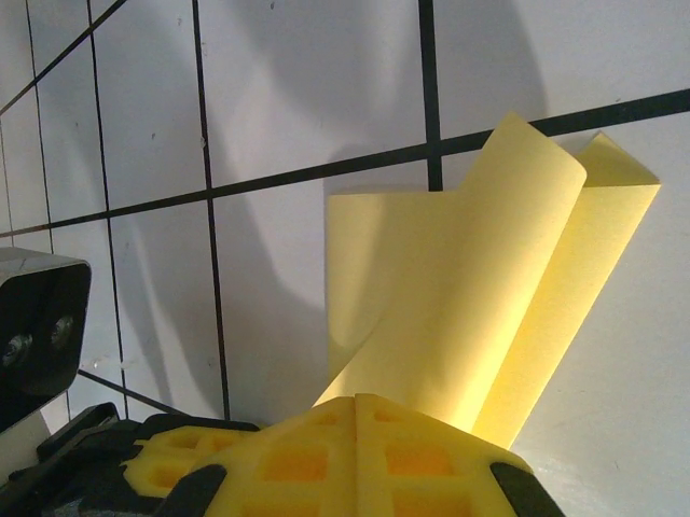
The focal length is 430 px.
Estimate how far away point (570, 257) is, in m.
0.088
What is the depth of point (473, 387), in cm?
9.9
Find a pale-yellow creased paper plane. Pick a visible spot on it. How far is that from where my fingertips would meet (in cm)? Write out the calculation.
Where the fingertips would meet: at (354, 420), depth ≈ 9.3 cm
Pale-yellow creased paper plane: at (464, 290), depth ≈ 9.8 cm
Ahead = object depth − fingertip depth = 9.8 − 9.3 = 0.5 cm
Right of the fingertips ≈ 2.5 cm
Down from the fingertips ≈ -2.8 cm
Distance = √(ahead² + right² + down²) = √(0.5² + 2.5² + (-2.8)²) = 3.8 cm
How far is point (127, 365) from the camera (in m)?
0.234
